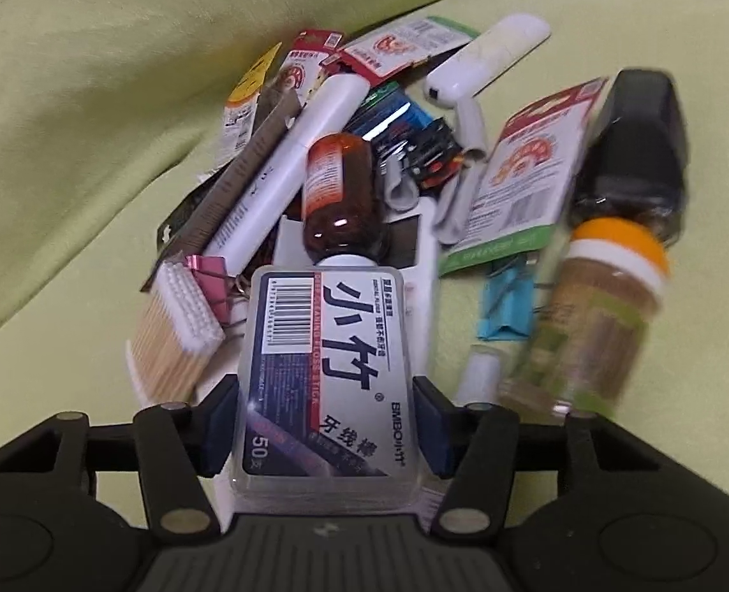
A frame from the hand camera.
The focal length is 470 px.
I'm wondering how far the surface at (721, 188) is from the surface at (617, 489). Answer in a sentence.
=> I'd say 21.5 cm.
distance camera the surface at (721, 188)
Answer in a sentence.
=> I'd say 20.1 cm.
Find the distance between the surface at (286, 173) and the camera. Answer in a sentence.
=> That's 28.8 cm.
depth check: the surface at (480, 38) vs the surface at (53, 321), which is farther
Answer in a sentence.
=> The surface at (53, 321) is further.
